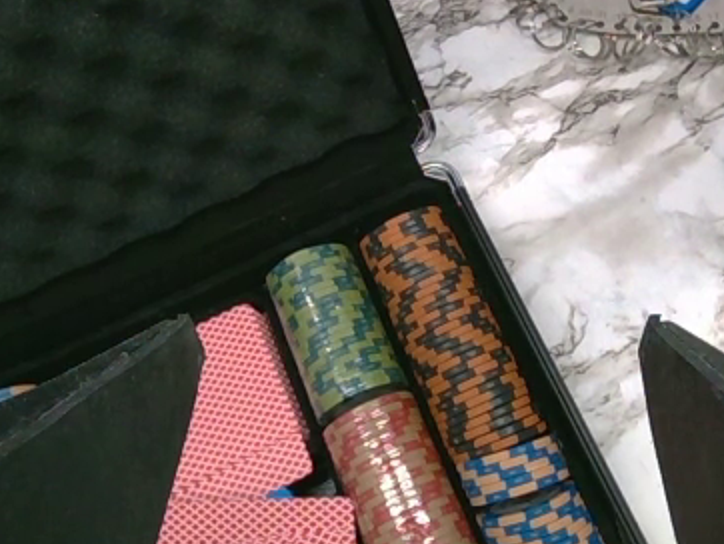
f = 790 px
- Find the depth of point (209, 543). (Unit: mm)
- approx. 319 millimetres
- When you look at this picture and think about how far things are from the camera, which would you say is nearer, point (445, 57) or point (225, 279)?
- point (225, 279)
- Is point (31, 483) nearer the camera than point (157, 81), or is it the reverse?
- point (31, 483)
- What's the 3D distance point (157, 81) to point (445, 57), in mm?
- approx. 158 millimetres
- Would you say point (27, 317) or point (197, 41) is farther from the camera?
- point (27, 317)
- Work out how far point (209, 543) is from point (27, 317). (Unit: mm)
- approx. 129 millimetres
